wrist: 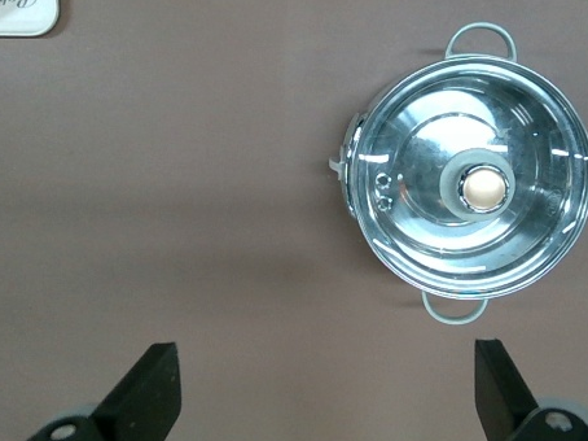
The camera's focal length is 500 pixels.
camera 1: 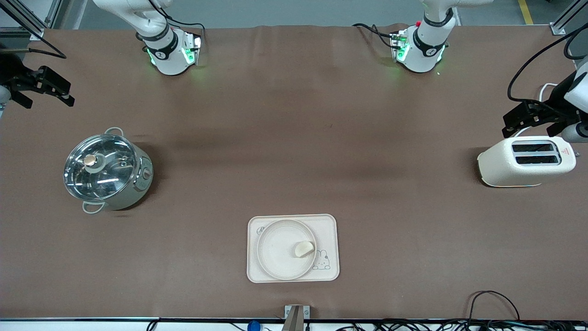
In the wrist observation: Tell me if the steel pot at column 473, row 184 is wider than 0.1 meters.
Yes.
